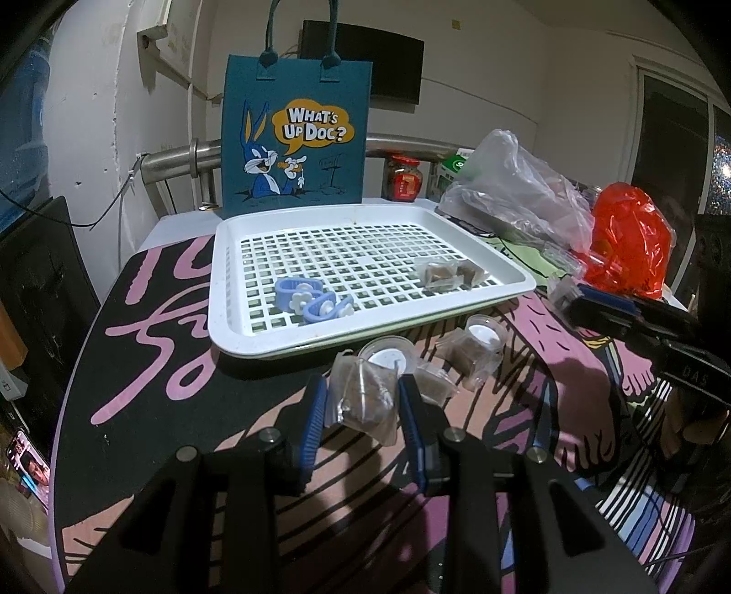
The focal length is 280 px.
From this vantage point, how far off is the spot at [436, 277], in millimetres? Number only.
260

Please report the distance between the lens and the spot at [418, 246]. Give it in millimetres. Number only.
362

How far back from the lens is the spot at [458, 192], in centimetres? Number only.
48.9

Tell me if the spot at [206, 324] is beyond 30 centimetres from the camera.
No

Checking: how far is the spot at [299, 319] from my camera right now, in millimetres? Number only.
219

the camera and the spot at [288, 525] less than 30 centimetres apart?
Yes

